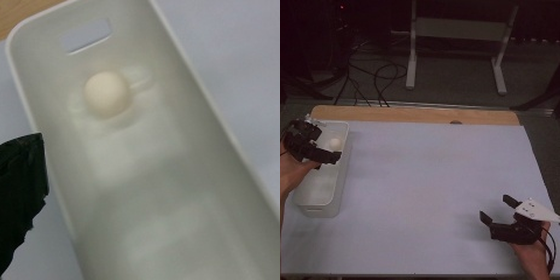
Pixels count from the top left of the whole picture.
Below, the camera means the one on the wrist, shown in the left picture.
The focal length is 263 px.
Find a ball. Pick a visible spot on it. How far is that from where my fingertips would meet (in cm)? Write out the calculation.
Where the fingertips would meet: at (173, 152), depth: about 11.4 cm
Ball: at (105, 94), depth: about 24.3 cm
Ahead = object depth - fingertip depth = 24.3 - 11.4 = 12.9 cm
Right of the fingertips: about -5.2 cm
Down from the fingertips: about -4.5 cm
Straight-line distance = sqrt(ahead^2 + right^2 + down^2) = sqrt(12.9^2 + (-5.2)^2 + (-4.5)^2) = 14.6 cm
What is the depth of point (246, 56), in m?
0.25
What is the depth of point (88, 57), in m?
0.21
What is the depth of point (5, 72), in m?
0.27
